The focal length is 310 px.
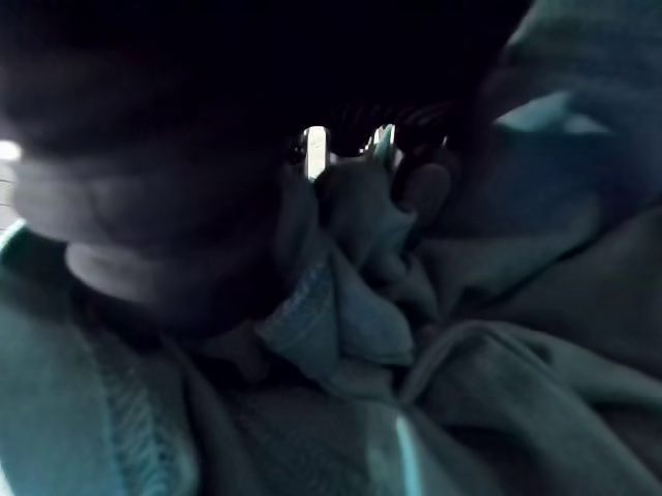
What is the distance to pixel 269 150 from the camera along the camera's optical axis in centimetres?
5.5

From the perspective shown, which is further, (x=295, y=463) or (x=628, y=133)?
(x=628, y=133)

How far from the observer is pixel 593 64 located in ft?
0.274

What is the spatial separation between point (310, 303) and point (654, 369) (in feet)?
0.317

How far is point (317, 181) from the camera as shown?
0.071 meters

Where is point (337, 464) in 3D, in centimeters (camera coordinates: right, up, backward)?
(0.3, -4.3, -6.7)

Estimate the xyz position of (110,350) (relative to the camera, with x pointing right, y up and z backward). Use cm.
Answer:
(-4.3, -1.8, -6.3)

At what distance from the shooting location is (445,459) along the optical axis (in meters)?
0.068

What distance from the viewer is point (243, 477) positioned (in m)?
0.063

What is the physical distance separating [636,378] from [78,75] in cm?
12.4

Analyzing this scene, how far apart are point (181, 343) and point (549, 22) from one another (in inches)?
4.85

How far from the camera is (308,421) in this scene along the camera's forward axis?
0.069 meters

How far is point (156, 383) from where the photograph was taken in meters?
0.063

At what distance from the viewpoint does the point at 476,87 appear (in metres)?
0.092

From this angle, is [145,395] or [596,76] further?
[596,76]

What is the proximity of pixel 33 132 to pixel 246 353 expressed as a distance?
5.3cm

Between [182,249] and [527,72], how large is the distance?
111 millimetres

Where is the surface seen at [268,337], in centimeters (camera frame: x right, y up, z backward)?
(-1.2, -1.6, -6.7)

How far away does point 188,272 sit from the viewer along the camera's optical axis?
0.060 metres

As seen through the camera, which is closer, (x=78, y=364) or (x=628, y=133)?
(x=78, y=364)

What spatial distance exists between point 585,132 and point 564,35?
32 millimetres
